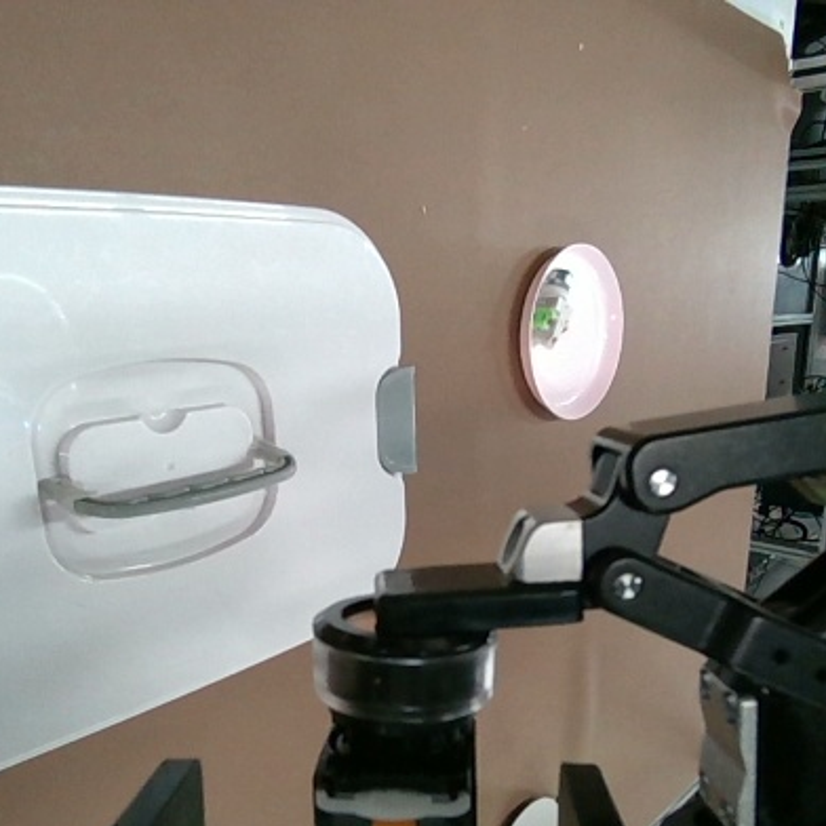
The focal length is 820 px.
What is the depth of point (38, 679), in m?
0.36
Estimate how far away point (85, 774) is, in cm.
55.0
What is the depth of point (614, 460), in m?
0.15
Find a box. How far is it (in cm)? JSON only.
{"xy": [5, 422], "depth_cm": 32.9}
